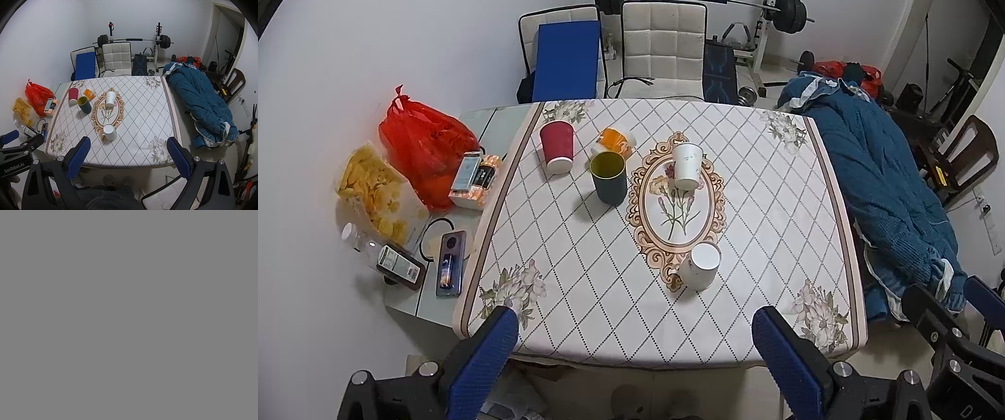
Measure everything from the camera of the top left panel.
[request] Let me know whether the white mug at (110, 132) exceeds 2 inches in width. Return a boolean.
[reply] True
[request] the depth at the white mug at (110, 132)? Reply in plain English.
[reply] The white mug at (110, 132) sits 18.0 inches from the camera.
